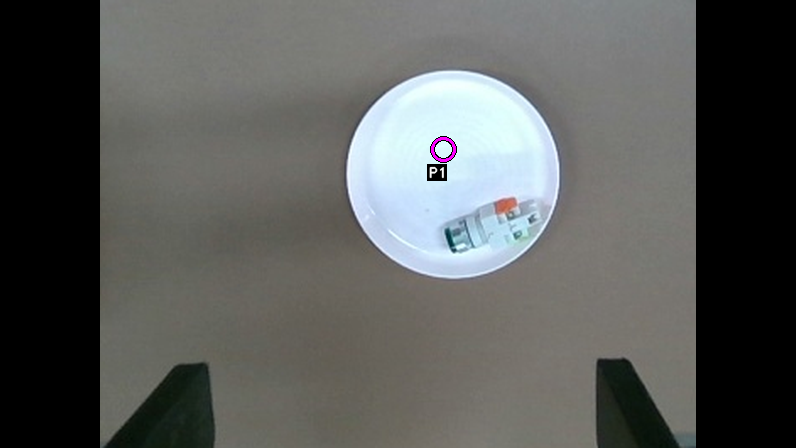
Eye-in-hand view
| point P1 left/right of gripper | right |
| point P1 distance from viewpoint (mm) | 576 |
